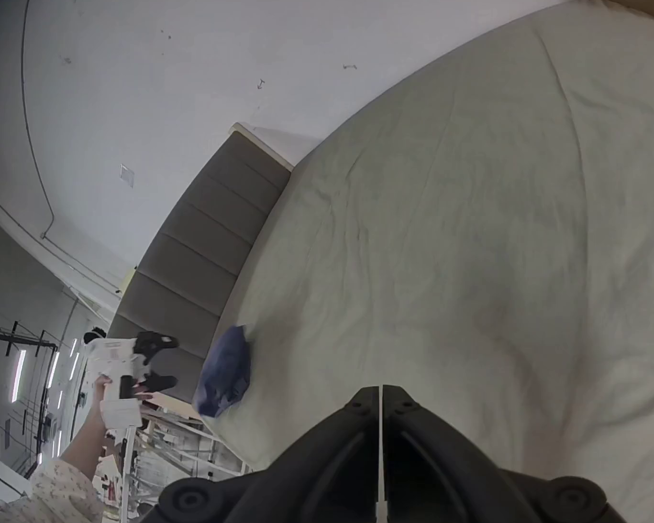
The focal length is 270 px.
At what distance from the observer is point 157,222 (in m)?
2.253

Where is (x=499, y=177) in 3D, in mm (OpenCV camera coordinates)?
(200, -105, 269)

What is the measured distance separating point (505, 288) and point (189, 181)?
76.43 inches

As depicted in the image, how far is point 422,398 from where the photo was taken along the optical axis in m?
0.209

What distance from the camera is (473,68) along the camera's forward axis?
0.480m

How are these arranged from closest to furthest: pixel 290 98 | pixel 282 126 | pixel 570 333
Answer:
pixel 570 333 → pixel 290 98 → pixel 282 126

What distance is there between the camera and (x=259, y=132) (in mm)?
1245

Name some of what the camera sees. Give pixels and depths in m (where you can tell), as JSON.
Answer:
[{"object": "sleeve", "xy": [49, 505]}, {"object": "bed", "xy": [567, 257], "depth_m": 0.164}]

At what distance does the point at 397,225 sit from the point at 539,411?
0.298m

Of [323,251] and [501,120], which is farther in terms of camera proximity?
[323,251]

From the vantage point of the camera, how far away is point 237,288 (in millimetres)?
932

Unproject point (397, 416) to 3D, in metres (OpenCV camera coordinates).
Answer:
(0.021, 0.050, 0.076)

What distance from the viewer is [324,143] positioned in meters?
1.104

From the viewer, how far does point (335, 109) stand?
1.051 metres

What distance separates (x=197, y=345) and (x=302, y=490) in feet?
3.116

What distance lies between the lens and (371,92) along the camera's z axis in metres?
0.942

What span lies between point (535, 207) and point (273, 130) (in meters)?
1.250

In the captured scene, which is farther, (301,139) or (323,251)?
(301,139)
